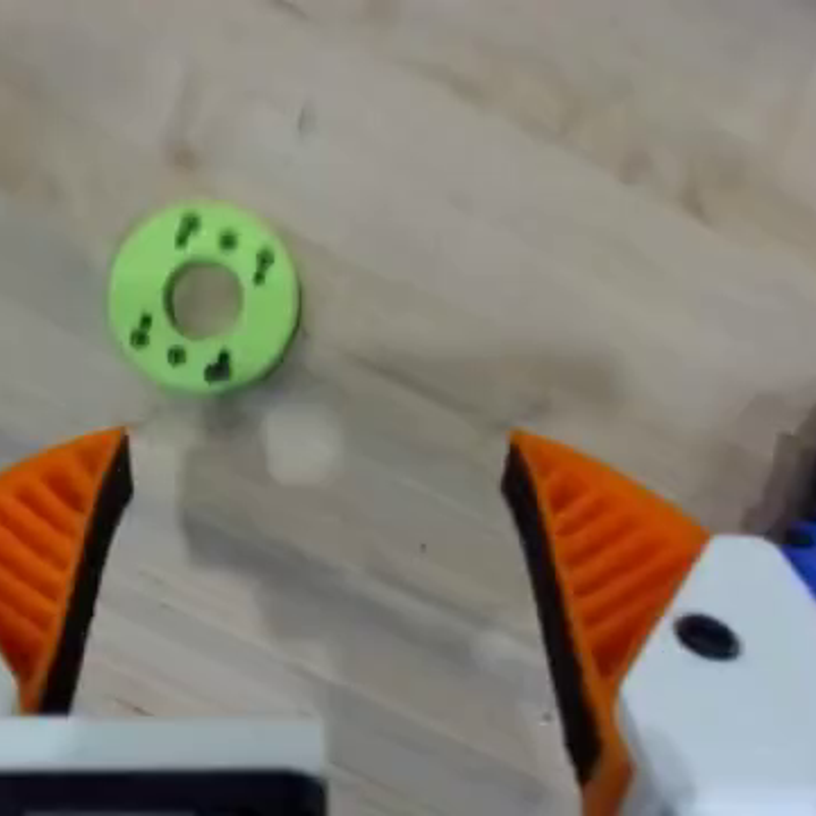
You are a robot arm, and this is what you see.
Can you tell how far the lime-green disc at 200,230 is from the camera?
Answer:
39.3 centimeters.
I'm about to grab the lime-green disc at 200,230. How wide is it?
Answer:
8.9 centimeters.
